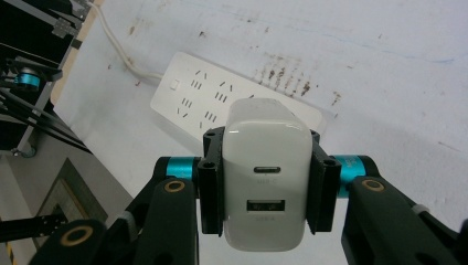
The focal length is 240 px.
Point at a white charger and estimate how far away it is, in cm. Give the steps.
Pixel: (267, 138)
Endpoints: (224, 175), (308, 175)
Size in the image = 308 - 224 = 84 px
Physical size: about 2.9 cm
Depth = focal length * physical size / size in the image = 240 * 2.9 / 84 = 8.3 cm
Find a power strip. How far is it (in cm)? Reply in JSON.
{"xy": [199, 91], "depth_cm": 29.0}
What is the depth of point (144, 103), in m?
0.377
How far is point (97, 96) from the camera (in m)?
0.442
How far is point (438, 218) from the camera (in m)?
0.186
